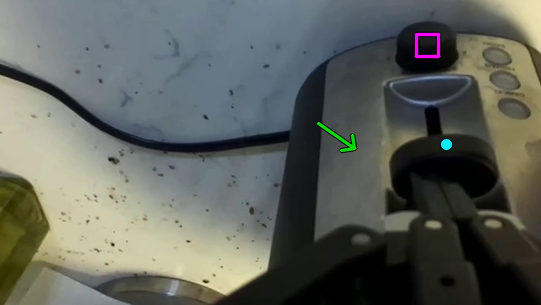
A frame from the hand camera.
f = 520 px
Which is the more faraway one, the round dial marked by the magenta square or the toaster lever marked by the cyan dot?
the round dial
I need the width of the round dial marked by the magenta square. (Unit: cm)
about 2.7 centimeters
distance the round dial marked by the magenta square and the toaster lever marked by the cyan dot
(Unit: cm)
about 6.9 centimeters
